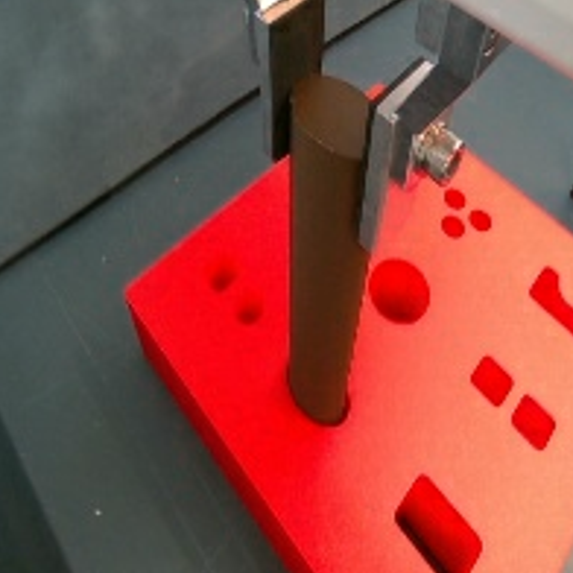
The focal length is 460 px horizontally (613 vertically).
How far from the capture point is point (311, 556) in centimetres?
20.3

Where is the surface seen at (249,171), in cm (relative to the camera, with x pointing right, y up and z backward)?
(-3.0, 7.3, -38.6)

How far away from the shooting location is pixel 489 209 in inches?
11.75

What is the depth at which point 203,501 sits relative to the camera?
0.262 m

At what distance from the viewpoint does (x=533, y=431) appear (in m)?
0.245

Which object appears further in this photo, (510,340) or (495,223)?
(495,223)

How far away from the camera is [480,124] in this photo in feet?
1.371

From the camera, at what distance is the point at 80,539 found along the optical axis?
9.99 inches

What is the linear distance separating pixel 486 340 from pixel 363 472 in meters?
0.093

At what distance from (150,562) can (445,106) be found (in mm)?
228

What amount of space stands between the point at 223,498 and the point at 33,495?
0.346ft

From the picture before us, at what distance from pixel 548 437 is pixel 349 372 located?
112 millimetres

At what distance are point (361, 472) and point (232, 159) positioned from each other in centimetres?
24.1

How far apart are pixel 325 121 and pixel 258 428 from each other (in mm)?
132

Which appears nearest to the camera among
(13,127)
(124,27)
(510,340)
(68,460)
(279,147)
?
(279,147)

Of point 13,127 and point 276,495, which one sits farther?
point 13,127

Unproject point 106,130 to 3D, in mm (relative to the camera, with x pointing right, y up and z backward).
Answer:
(-141, 93, -363)

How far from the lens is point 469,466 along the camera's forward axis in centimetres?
22.1

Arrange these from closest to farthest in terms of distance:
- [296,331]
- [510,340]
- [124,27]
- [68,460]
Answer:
[296,331]
[510,340]
[68,460]
[124,27]

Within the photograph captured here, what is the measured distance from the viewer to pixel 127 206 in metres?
0.367

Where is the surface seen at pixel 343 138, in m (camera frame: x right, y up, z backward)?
(0.017, 0.033, -0.135)

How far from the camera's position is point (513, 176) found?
0.386 meters

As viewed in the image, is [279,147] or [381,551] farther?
[381,551]
